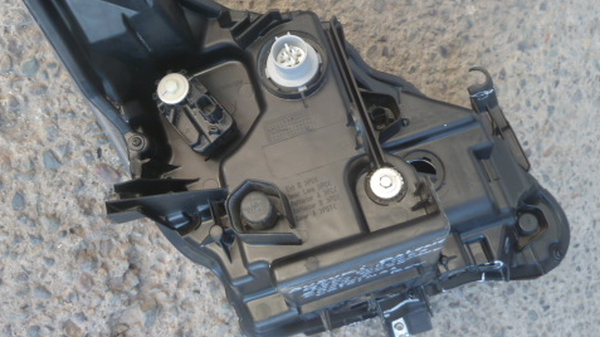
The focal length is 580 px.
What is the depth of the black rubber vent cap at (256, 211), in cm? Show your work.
Edges: (257, 191), (257, 230)
Actual span ~ 3.9 cm
Span in the image = 230 - 191 = 39 px
Depth = focal length * actual span / span in the image = 580 * 3.9 / 39 = 58.0 cm
